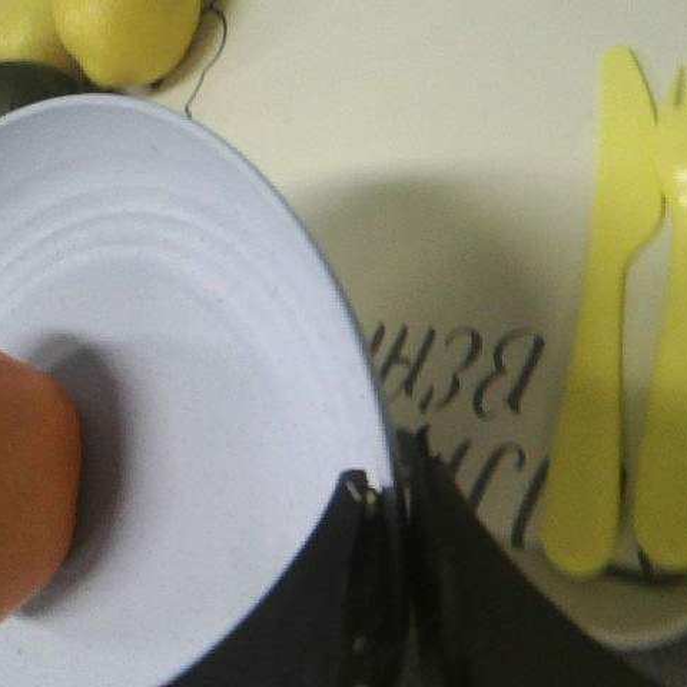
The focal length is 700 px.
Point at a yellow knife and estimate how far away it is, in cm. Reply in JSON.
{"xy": [578, 530], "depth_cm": 20.9}
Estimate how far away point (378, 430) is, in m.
0.120
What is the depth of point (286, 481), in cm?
15.2
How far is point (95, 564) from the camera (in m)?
0.174
